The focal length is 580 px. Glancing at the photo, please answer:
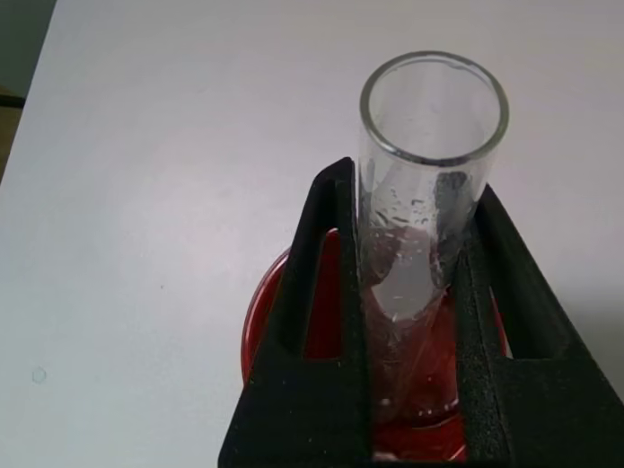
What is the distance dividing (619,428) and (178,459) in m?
0.258

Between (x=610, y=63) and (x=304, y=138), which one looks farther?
(x=304, y=138)

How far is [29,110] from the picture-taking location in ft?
1.182

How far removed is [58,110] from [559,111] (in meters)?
0.283

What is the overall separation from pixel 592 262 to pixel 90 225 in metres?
0.260

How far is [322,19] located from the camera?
1.003 ft

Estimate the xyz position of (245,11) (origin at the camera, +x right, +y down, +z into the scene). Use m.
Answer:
(-0.037, -0.126, 0.323)

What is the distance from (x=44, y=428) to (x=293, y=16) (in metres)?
0.257

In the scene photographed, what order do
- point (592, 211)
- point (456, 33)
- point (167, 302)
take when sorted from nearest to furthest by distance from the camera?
point (592, 211)
point (456, 33)
point (167, 302)

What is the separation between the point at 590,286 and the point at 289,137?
16.1cm

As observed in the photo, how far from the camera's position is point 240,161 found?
30.9 cm

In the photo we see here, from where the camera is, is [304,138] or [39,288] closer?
[304,138]

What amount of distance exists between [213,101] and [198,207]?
0.060 metres

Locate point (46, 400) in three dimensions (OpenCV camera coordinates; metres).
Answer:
(-0.141, 0.088, 0.322)

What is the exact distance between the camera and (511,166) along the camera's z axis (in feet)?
0.857

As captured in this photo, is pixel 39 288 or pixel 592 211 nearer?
pixel 592 211

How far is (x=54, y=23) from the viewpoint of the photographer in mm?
367

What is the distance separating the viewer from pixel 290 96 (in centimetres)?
30.5

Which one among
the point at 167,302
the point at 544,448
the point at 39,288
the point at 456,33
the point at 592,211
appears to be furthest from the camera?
the point at 39,288

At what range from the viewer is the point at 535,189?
256 mm

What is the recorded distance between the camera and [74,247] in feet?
1.090

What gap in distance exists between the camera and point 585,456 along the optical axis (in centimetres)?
6.7

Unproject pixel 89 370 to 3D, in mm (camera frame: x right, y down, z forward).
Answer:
(-116, 71, 316)
